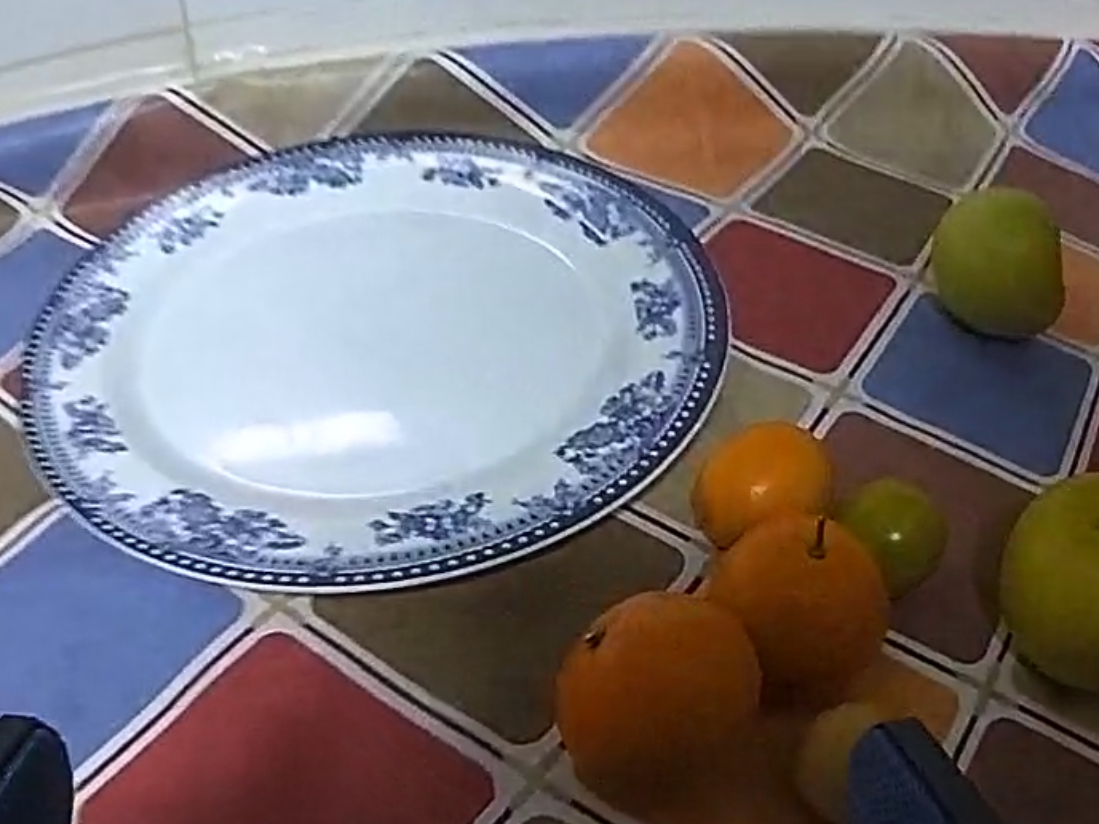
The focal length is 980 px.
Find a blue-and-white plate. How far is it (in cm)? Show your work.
Location: (350, 364)
Endpoints: (25, 397), (727, 327)
Apparent size = sqrt((727 - 25)^2 + (397 - 327)^2) = 705 px
True size: about 21.2 cm
Distance = focal length * true size / apparent size = 980 * 21.2 / 705 = 29.5 cm
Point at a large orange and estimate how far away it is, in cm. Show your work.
Location: (660, 689)
Endpoints: (561, 736), (751, 641)
Apparent size = sqrt((751 - 561)^2 + (736 - 641)^2) = 212 px
True size: about 4.1 cm
Distance = focal length * true size / apparent size = 980 * 4.1 / 212 = 19.0 cm
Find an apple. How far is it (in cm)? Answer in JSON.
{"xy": [1095, 559], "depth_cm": 17.9}
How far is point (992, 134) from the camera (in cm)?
39.2
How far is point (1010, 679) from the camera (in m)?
0.205
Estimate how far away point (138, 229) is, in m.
0.343
